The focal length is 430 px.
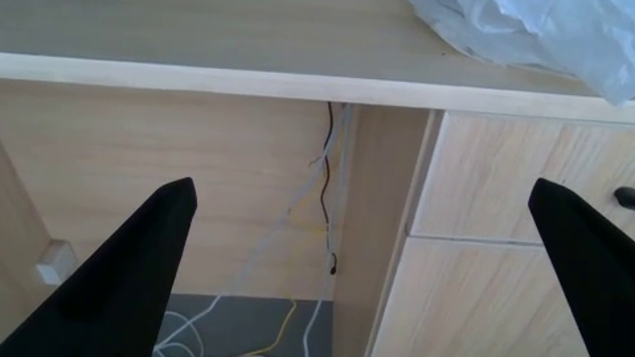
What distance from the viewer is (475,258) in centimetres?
40.2

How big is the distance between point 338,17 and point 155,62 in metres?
0.152

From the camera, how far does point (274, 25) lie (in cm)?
34.3

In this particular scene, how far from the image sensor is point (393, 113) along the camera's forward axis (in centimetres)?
46.0

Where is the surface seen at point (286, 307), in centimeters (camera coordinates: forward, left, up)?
(116.2, 8.4, -35.2)

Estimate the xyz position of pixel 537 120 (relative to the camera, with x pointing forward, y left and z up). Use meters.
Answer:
(0.309, -0.158, 0.041)

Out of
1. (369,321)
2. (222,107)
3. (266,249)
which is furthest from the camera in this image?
(266,249)

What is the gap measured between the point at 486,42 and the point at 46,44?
11.78 inches

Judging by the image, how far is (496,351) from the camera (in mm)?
503

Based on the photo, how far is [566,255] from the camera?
0.358 feet

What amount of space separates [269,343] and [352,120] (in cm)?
62.6

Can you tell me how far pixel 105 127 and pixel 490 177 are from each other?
0.754 metres

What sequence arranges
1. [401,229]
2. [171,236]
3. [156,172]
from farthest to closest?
[156,172] → [401,229] → [171,236]

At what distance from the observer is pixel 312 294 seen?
1.195 m

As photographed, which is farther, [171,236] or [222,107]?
[222,107]

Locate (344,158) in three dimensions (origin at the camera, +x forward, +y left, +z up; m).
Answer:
(0.872, -0.055, 0.039)

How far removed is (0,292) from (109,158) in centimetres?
35.1

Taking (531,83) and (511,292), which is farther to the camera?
(511,292)

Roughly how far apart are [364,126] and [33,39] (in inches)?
18.77

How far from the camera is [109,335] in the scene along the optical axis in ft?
0.255

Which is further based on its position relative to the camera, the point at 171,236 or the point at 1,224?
the point at 1,224

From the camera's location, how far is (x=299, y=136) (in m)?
0.858

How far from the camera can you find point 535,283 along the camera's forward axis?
16.60 inches
